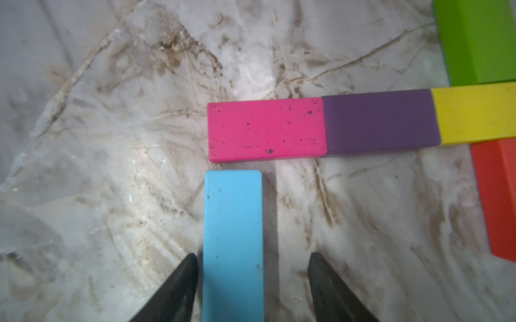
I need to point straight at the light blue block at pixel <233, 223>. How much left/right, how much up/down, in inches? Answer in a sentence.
The planar move that aligns the end effector with the light blue block at pixel <233, 223> is 0.4 in left and 0.9 in up.

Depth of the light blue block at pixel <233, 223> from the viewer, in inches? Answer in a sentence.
The light blue block at pixel <233, 223> appears at a camera distance of 3.5 in.

